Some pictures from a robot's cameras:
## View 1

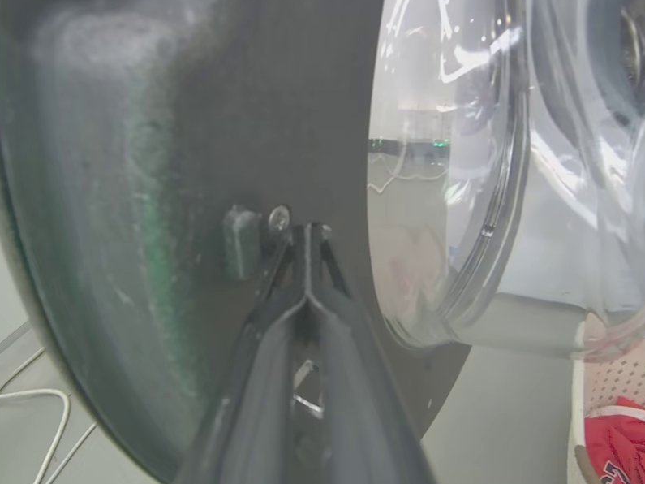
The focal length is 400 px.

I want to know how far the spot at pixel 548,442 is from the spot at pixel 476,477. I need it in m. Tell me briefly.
Best guess: 0.108 metres.

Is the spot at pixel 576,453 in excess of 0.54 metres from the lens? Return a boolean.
False

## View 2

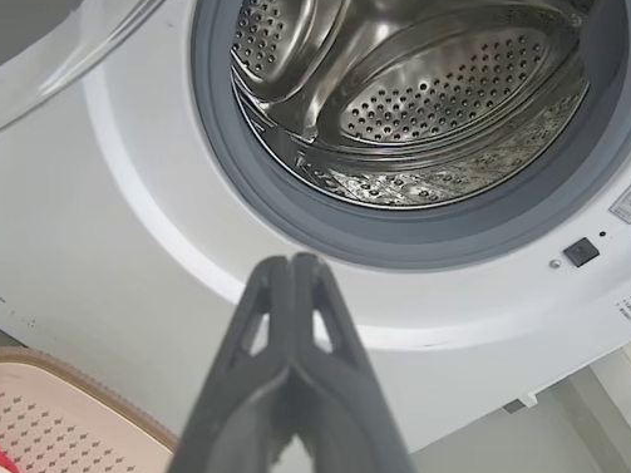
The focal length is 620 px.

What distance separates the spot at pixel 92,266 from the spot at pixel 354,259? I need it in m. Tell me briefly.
Close to 0.233 metres.

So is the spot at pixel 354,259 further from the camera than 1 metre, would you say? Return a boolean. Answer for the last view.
False

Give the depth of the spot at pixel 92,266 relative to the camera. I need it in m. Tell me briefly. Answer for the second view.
About 0.548 metres.

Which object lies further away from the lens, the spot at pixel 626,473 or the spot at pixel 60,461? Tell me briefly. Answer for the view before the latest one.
Probably the spot at pixel 60,461.

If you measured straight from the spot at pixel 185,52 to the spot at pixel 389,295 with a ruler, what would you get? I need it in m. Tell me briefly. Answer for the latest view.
Roughly 0.274 metres in a straight line.

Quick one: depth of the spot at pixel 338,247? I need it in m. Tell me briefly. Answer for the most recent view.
Approximately 0.539 metres.

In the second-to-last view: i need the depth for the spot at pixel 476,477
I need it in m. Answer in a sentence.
It's 0.534 metres away.

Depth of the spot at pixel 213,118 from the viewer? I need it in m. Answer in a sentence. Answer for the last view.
It's 0.482 metres away.

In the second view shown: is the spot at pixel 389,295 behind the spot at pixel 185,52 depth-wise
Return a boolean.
True

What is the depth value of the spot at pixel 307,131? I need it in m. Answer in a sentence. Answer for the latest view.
I'd estimate 0.898 metres.

